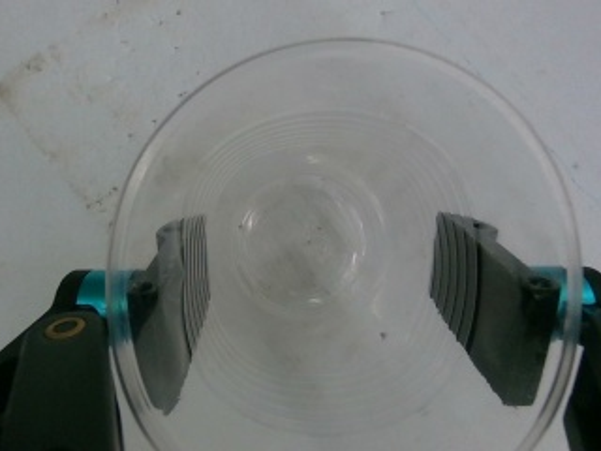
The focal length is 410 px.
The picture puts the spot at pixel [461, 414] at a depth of 6 inches.
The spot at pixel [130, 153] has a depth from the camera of 6 inches.
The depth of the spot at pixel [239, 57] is 7 inches.
